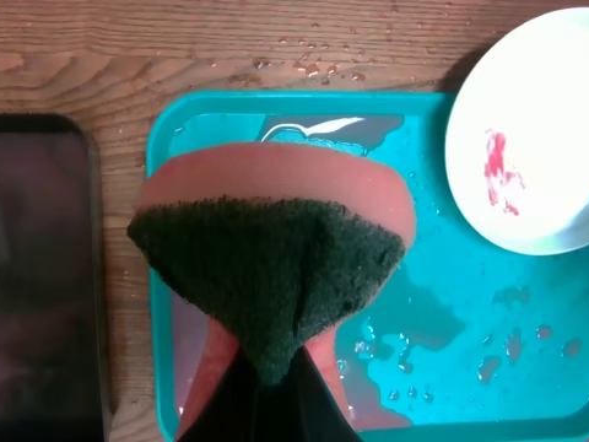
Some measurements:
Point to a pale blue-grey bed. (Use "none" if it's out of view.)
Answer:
none
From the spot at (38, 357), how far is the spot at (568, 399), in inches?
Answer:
18.6 in
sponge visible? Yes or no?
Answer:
Yes
